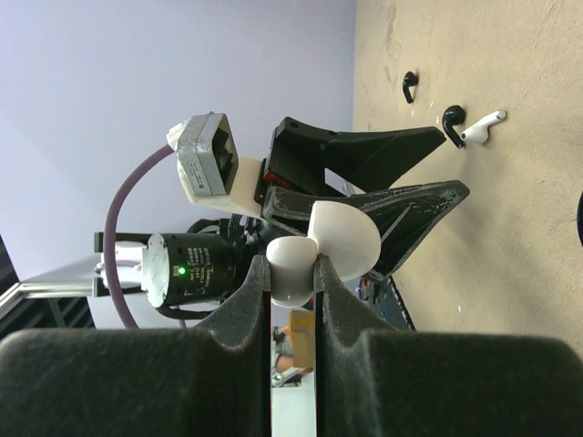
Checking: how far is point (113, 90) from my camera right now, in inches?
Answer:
31.2 in
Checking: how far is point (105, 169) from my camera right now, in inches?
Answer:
34.3 in
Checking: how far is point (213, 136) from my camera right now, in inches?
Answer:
8.4 in
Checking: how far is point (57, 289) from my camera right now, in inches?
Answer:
39.1 in
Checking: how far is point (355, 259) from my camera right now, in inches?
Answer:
5.9 in
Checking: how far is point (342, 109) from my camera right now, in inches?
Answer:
32.0 in
